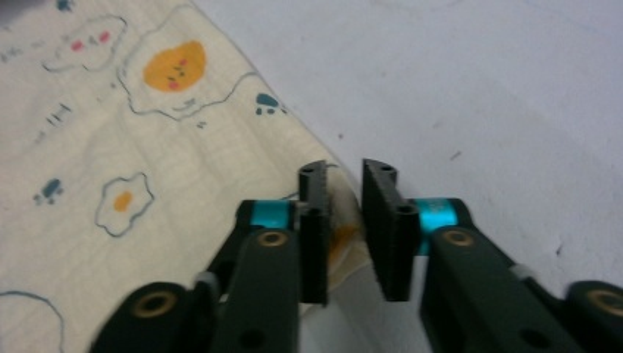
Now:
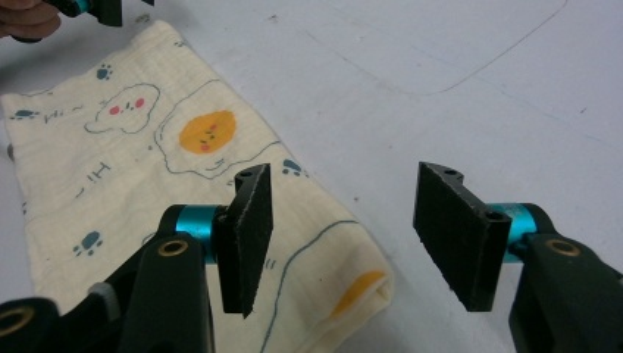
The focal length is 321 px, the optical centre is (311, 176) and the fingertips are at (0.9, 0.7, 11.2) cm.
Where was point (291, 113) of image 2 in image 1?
[271, 40]
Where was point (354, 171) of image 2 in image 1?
[339, 105]
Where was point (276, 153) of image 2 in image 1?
[250, 88]
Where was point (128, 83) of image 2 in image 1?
[92, 14]
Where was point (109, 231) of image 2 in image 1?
[70, 178]
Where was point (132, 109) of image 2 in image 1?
[96, 44]
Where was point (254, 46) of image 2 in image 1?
out of view
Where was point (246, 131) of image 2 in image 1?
[217, 64]
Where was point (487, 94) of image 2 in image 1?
[505, 6]
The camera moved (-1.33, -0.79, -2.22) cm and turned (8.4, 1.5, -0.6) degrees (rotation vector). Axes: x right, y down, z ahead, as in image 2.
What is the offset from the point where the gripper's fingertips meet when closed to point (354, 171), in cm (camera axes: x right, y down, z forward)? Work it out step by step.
Match in image 1: (339, 105)
Lens distortion: small
Without the rotation = (339, 105) rotated by (-8.4, -1.5, 0.6) degrees = (331, 153)
Parallax in x = 331 - 354 = -23 px
Pixels from centre = 331 - 311 = 20 px
Depth = (focal length · move right - pixels from centre · move ahead) / parallax = (321 · (-1.33) - 20 · (-2.22)) / (-23) = (-426.93 - (-44.4)) / (-23) = -382.53 / (-23) = 16.6 cm
Right of the camera = (x - centre x) · depth / focal length = (354 - 311) · 16.6 / 321 = 2.2 cm
Down from the camera = (y - centre y) · depth / focal length = (171 - 176) · 16.6 / 321 = -0.3 cm
Offset = (right, down, depth) - fingertips = (2.2, -0.3, 16.6) - (0.9, 0.7, 11.2) = (1.3, -1.0, 5.4) cm
Would closing now pinch that exact spot? no
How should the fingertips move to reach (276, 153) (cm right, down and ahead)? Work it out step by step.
Match in image 1: (250, 88)
Lens distortion: small
Without the rotation = (250, 88) rotated by (-8.4, -1.5, 0.6) degrees = (244, 136)
Parallax in x = 244 - 276 = -32 px
Pixels from centre = 244 - 311 = -67 px
Depth = (focal length · move right - pixels from centre · move ahead) / parallax = (321 · (-1.33) - (-67) · (-2.22)) / (-32) = (-426.93 - 148.74) / (-32) = -575.67 / (-32) = 18.0 cm
Right of the camera = (x - centre x) · depth / focal length = (276 - 311) · 18.0 / 321 = -2.0 cm
Down from the camera = (y - centre y) · depth / focal length = (153 - 176) · 18.0 / 321 = -1.3 cm
Offset = (right, down, depth) - fingertips = (-2.0, -1.3, 18.0) - (0.9, 0.7, 11.2) = (-2.9, -2.0, 6.8) cm
Would closing now pinch that exact spot? no
